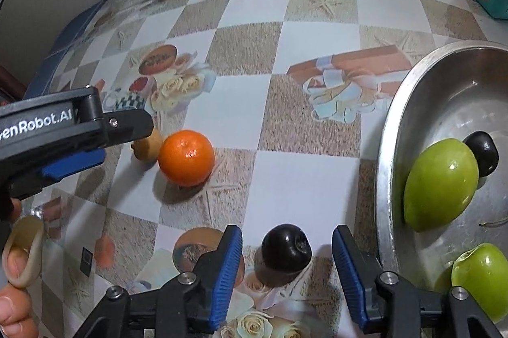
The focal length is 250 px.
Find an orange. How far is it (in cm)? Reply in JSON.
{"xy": [186, 156], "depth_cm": 13.9}
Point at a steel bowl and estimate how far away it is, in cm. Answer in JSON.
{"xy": [483, 80], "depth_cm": 13.3}
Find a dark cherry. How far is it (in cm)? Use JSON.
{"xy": [286, 248], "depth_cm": 12.0}
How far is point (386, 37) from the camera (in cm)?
17.0
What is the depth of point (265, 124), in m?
0.166
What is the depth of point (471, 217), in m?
0.121
